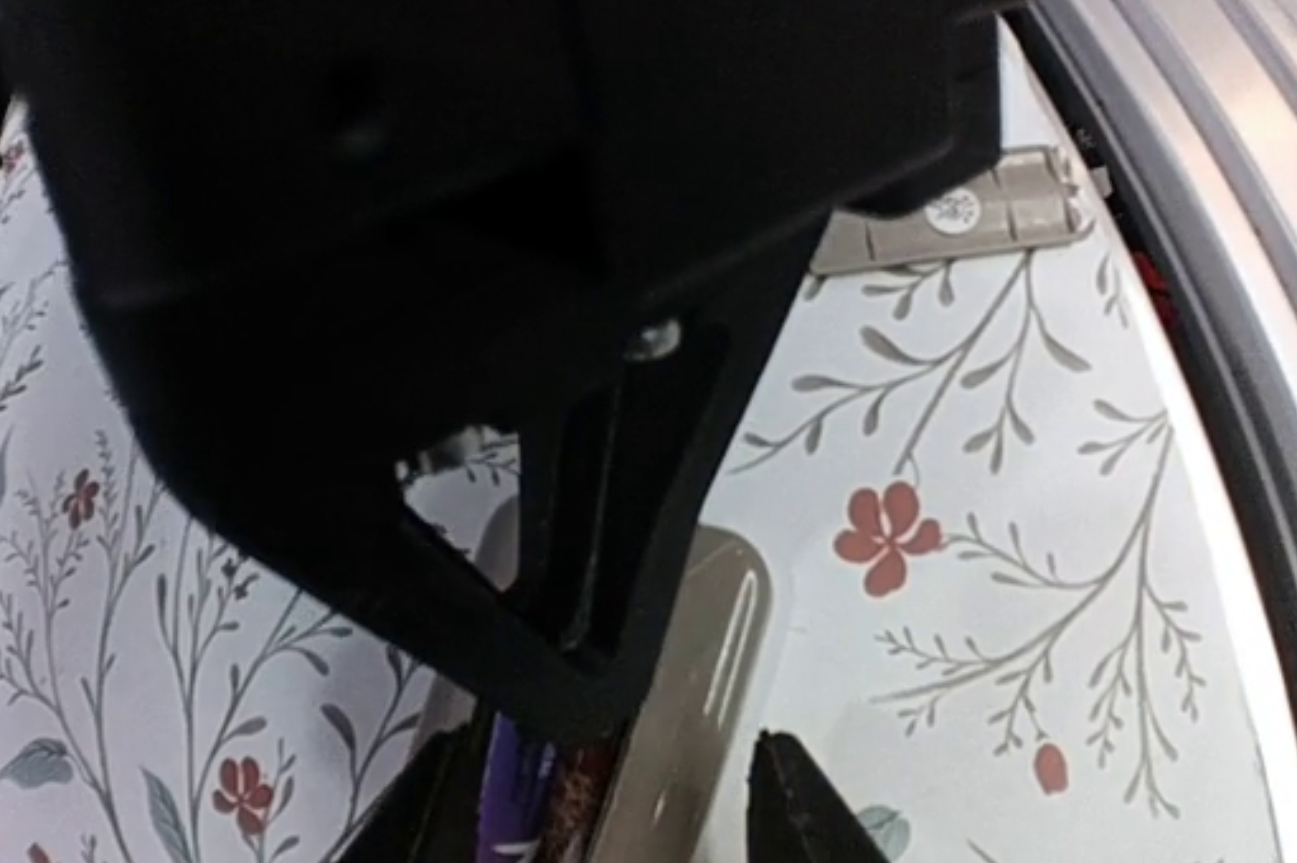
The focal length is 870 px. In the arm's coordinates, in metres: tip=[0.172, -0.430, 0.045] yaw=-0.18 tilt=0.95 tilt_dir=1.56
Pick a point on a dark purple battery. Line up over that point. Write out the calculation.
Dark purple battery: at (519, 785)
Going straight down, the gripper lands at: (660, 766)
Error right in the picture ≈ -0.017 m
Error up in the picture ≈ -0.002 m
Picture right, in the arm's axes = (cos(yaw), sin(yaw)) = (cos(-0.18), sin(-0.18)) = (0.984, -0.179)
Picture up, in the arm's axes = (-sin(yaw), cos(yaw)) = (0.179, 0.984)
Move = error right × picture right + error up × picture up = -0.017 × (0.984, -0.179) + (-0.002) × (0.179, 0.984) = (-0.017, 0.001) m
New position = tip + move = (0.172, -0.430) + (-0.017, 0.001) = (0.155, -0.429) m
Distance to move = √((-0.017)² + 0.001²) = 0.017 m
Already lined up (within 0.02 m)? 0.017 < 0.02, so yes
